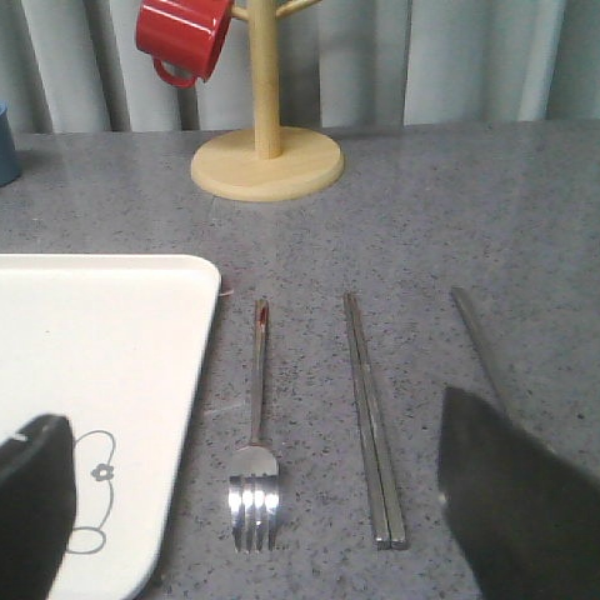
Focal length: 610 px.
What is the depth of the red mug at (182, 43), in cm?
51.9
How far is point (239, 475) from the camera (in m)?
0.31
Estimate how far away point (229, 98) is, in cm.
68.6
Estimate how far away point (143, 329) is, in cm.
40.9
